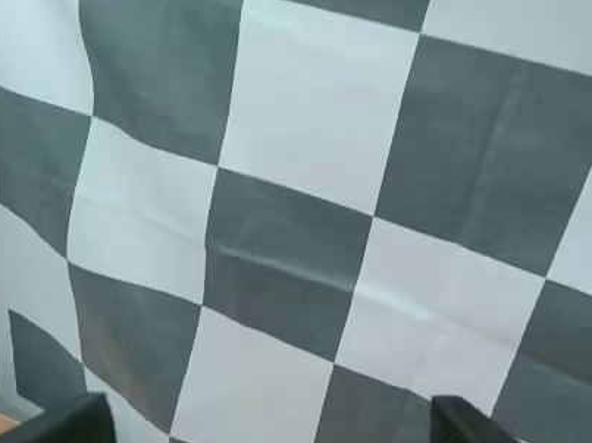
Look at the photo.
Compared with the surface at (348, 90), is the surface at (171, 159) farther from the camera?
Yes
Find the distance between the surface at (370, 442) and the camera. Roughly is fine. Say it as you would aloud.
Fifty-six centimetres
Find the depth of the surface at (102, 206). Roughly is fine. Say it as you would aloud.
Sixty centimetres
Between the surface at (109, 363) and the surface at (179, 103), which is nearer the lens?
The surface at (179, 103)
Is the surface at (523, 333) nearer than 100 centimetres to the camera or not?
Yes
